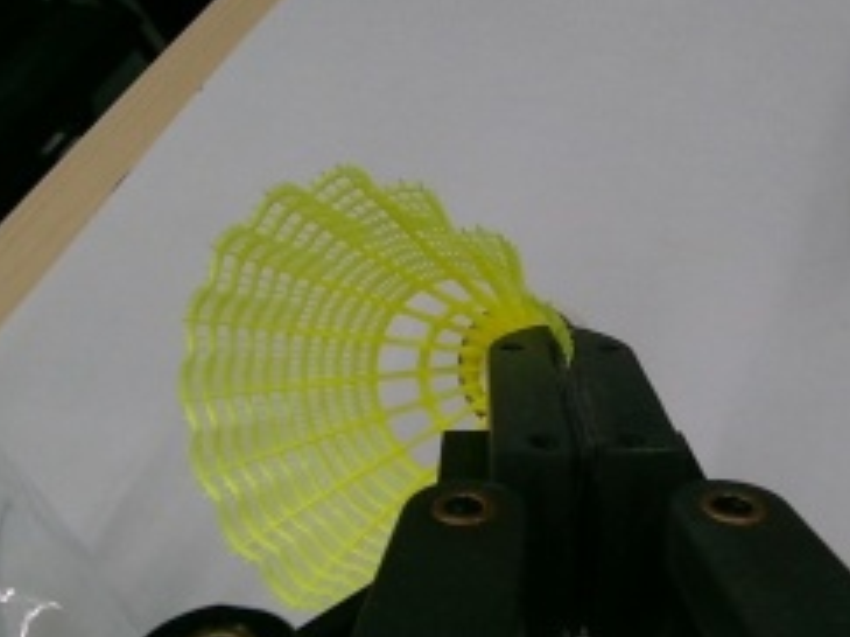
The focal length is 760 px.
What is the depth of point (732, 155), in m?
0.324
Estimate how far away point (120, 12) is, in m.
1.070
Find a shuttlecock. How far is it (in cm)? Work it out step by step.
Pixel: (323, 407)
Endpoints: (212, 502), (454, 226)
Apparent span = sqrt((454 - 212)^2 + (502 - 226)^2) = 367 px
Physical span ≈ 7.4 cm
Distance = focal length * physical span / apparent span = 760 * 7.4 / 367 = 15.3 cm
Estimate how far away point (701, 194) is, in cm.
31.6
